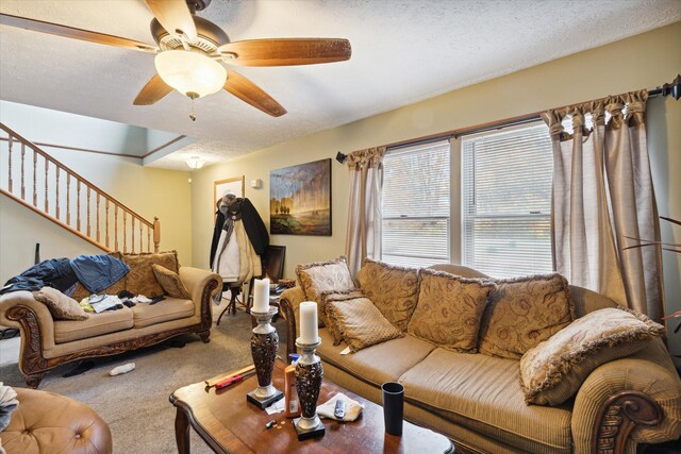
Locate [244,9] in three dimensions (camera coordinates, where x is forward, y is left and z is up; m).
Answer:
(1.59, 0.51, 1.15)

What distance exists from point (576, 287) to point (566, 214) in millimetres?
491

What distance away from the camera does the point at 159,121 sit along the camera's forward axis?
3312 millimetres

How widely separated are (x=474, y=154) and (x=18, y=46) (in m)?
3.27

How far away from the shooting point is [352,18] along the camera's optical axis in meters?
1.67

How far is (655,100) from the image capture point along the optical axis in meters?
1.80

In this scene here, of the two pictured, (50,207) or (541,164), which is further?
(50,207)

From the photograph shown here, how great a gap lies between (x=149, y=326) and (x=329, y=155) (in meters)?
2.61

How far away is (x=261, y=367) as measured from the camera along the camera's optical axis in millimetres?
1419

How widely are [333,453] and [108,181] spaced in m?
6.21

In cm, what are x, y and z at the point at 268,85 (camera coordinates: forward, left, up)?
(247, 59, 116)

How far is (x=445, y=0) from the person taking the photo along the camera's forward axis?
5.04 ft

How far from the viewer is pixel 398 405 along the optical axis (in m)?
1.14

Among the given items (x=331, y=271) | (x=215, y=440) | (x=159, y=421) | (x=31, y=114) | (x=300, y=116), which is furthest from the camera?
(x=31, y=114)

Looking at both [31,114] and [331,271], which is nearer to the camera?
[331,271]

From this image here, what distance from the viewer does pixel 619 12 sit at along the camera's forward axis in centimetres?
165

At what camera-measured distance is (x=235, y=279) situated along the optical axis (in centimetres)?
411

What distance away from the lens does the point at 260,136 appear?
3854 mm

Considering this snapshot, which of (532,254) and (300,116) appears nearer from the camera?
(532,254)

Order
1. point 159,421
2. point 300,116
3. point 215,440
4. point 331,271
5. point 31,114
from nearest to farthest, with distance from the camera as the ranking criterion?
point 215,440, point 159,421, point 331,271, point 300,116, point 31,114

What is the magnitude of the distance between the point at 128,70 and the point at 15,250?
3.23 meters

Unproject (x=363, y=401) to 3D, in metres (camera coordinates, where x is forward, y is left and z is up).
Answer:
(1.42, -0.11, -0.82)

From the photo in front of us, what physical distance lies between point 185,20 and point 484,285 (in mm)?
2177
